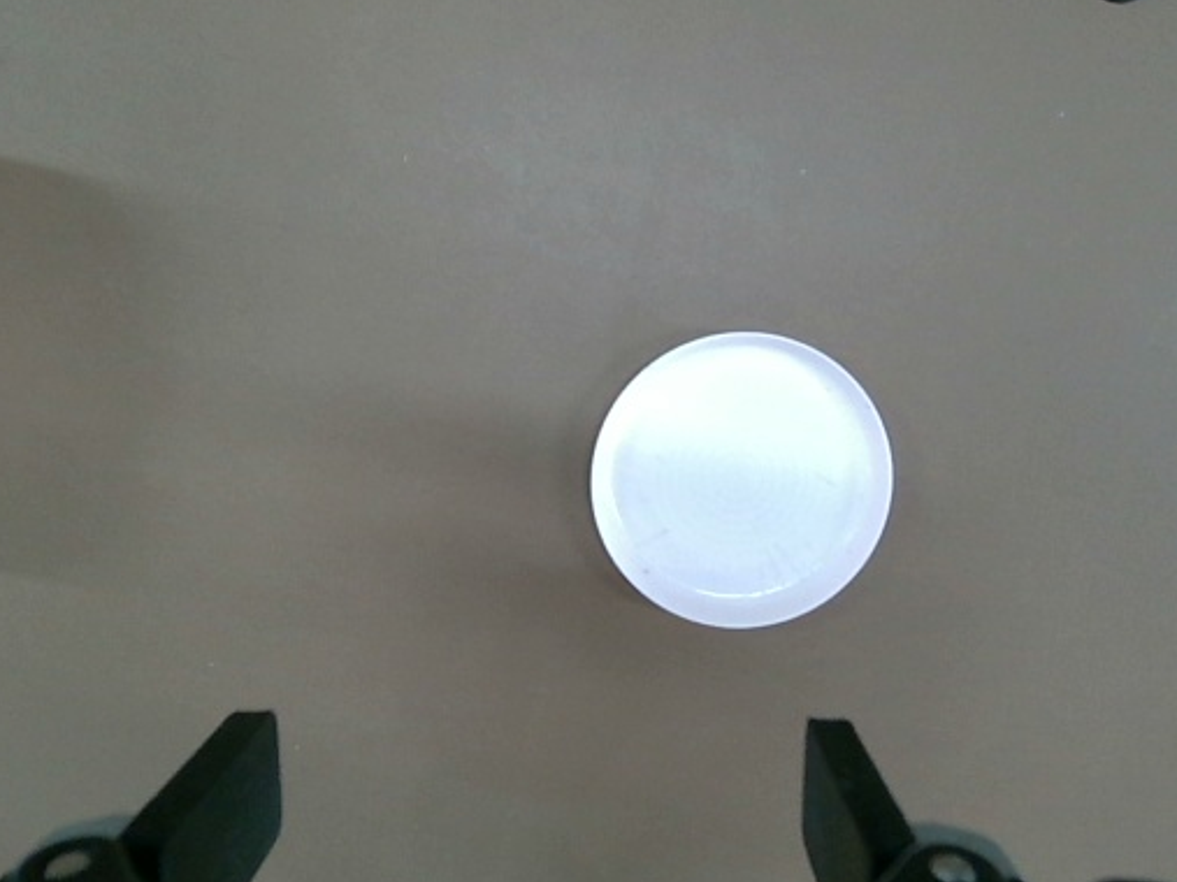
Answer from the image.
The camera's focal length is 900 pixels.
Tell me if the white plate at (739, 456) is wider than 10 cm.
A) Yes B) No
A
How far from the camera would you say the white plate at (739, 456) is?
A) 36 cm B) 131 cm C) 86 cm D) 56 cm
D
